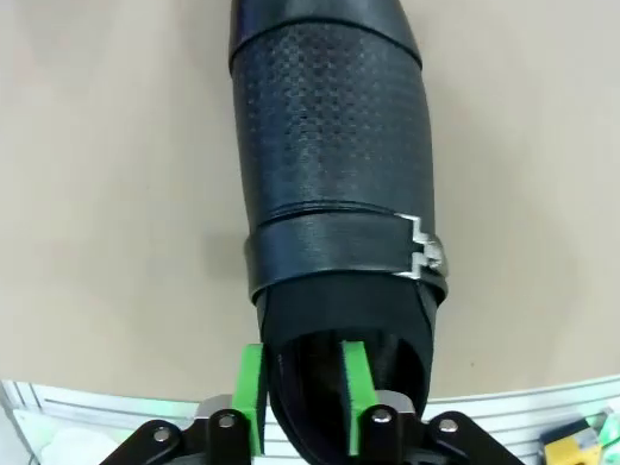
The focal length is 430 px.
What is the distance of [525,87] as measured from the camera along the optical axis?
0.20m

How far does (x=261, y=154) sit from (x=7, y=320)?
9.67 inches

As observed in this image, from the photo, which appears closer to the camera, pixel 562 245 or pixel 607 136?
pixel 607 136

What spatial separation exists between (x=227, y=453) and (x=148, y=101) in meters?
0.18

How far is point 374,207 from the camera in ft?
0.50

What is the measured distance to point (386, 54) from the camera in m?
0.16

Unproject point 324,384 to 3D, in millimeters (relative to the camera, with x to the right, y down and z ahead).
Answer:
(5, 55, 150)

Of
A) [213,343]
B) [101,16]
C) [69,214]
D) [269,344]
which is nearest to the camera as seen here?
[269,344]

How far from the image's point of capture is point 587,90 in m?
0.20

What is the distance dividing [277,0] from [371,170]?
8.0cm

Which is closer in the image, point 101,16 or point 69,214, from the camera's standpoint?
point 101,16

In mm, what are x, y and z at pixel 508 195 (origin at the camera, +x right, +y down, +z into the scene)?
(111, -21, 224)

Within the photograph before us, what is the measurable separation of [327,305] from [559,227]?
17.6 cm

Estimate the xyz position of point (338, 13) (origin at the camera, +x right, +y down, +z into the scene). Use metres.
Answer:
(0.012, -0.087, 0.157)

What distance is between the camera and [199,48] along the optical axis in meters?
0.20

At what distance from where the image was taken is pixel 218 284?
246 millimetres

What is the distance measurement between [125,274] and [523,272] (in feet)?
0.79

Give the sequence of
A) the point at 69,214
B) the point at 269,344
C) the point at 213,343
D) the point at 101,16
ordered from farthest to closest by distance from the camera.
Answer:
the point at 213,343 → the point at 69,214 → the point at 101,16 → the point at 269,344

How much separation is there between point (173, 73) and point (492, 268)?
0.21m

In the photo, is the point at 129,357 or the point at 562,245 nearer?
the point at 562,245

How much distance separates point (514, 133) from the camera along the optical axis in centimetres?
21.1

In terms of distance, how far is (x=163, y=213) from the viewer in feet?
0.76

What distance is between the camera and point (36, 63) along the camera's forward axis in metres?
0.20
